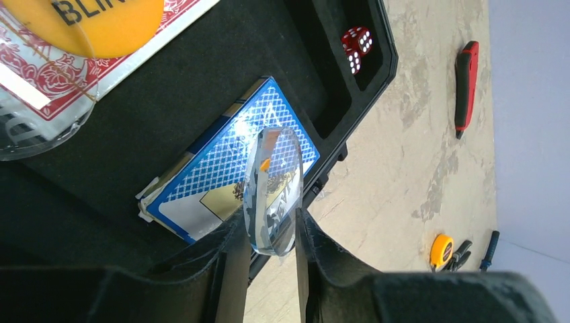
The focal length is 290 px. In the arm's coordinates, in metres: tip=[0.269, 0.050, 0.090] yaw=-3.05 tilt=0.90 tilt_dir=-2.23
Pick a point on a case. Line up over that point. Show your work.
Case: at (201, 87)
Where the gripper would land: (203, 175)
Gap right in the image ≈ -0.024 m
Gap up in the image ≈ 0.060 m
Image right, in the arm's axes = (cos(yaw), sin(yaw)) = (cos(-3.05), sin(-3.05)) = (-0.996, -0.091)
Image up, in the arm's axes = (-sin(yaw), cos(yaw)) = (0.091, -0.996)
Move = gap right × image right + gap up × image up = -0.024 × (-0.996, -0.091) + 0.060 × (0.091, -0.996) = (0.029, -0.058) m
Target = tip + move = (0.269, 0.050) + (0.029, -0.058) = (0.298, -0.008) m
Length of the move = √(0.029² + (-0.058)²) = 0.065 m
Lined up already (within 0.02 m)? 0.065 ≥ 0.02, so no
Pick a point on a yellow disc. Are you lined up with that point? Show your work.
Yellow disc: at (101, 20)
Where the gripper would land: (203, 175)
Gap right in the image ≈ -0.064 m
Gap up in the image ≈ 0.083 m
Image right, in the arm's axes = (cos(yaw), sin(yaw)) = (cos(-3.05), sin(-3.05)) = (-0.996, -0.091)
Image up, in the arm's axes = (-sin(yaw), cos(yaw)) = (0.091, -0.996)
Move = gap right × image right + gap up × image up = -0.064 × (-0.996, -0.091) + 0.083 × (0.091, -0.996) = (0.071, -0.077) m
Target = tip + move = (0.269, 0.050) + (0.071, -0.077) = (0.340, -0.027) m
Length of the move = √(0.071² + (-0.077)²) = 0.105 m
Lined up (within 0.02 m)? 0.105 ≥ 0.02, so no
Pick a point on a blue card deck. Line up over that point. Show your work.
Blue card deck: at (222, 175)
Where the gripper would land: (203, 175)
Gap right in the image ≈ -0.019 m (as if seen from straight overhead; perspective puts the point's pixel right of the landing spot)
Gap up in the image ≈ 0.019 m
Image right, in the arm's axes = (cos(yaw), sin(yaw)) = (cos(-3.05), sin(-3.05)) = (-0.996, -0.091)
Image up, in the arm's axes = (-sin(yaw), cos(yaw)) = (0.091, -0.996)
Move = gap right × image right + gap up × image up = -0.019 × (-0.996, -0.091) + 0.019 × (0.091, -0.996) = (0.021, -0.017) m
Target = tip + move = (0.269, 0.050) + (0.021, -0.017) = (0.290, 0.033) m
Length of the move = √(0.021² + (-0.017)²) = 0.027 m
Lined up already (within 0.02 m)? 0.027 ≥ 0.02, so no
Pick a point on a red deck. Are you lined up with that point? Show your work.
Red deck: at (60, 70)
Where the gripper would land: (203, 175)
Gap right in the image ≈ -0.077 m
Gap up in the image ≈ 0.065 m
Image right, in the arm's axes = (cos(yaw), sin(yaw)) = (cos(-3.05), sin(-3.05)) = (-0.996, -0.091)
Image up, in the arm's axes = (-sin(yaw), cos(yaw)) = (0.091, -0.996)
Move = gap right × image right + gap up × image up = -0.077 × (-0.996, -0.091) + 0.065 × (0.091, -0.996) = (0.083, -0.058) m
Target = tip + move = (0.269, 0.050) + (0.083, -0.058) = (0.352, -0.008) m
Length of the move = √(0.083² + (-0.058)²) = 0.101 m
Lined up (within 0.02 m)? 0.101 ≥ 0.02, so no
